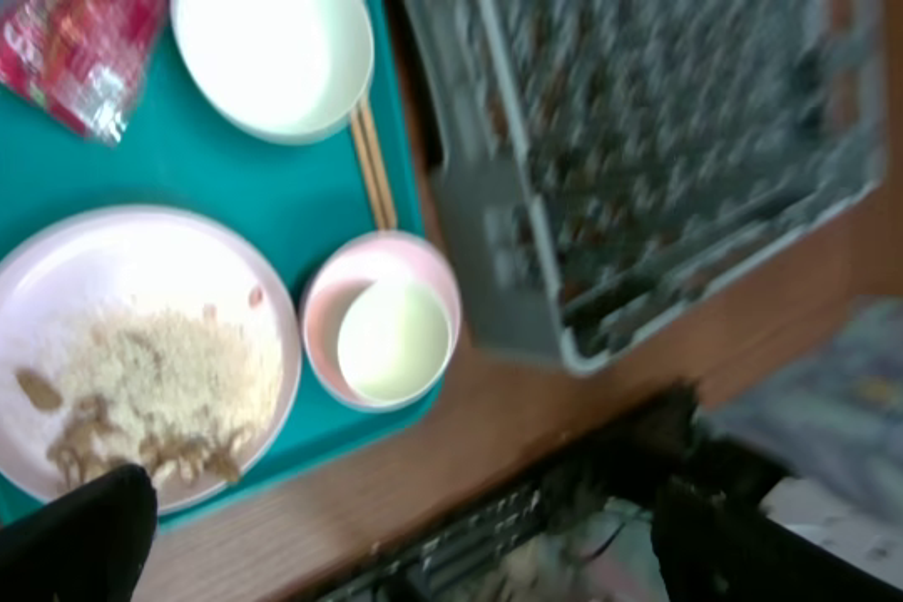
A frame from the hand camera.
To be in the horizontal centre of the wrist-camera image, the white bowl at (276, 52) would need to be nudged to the right.
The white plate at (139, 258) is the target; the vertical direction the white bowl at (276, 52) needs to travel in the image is down.
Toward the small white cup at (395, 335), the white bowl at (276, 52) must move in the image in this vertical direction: down.
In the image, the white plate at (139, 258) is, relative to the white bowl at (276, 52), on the left.
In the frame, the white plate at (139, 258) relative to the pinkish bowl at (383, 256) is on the left.
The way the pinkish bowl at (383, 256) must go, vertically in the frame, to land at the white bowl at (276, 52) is up.
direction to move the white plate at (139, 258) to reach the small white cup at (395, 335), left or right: right
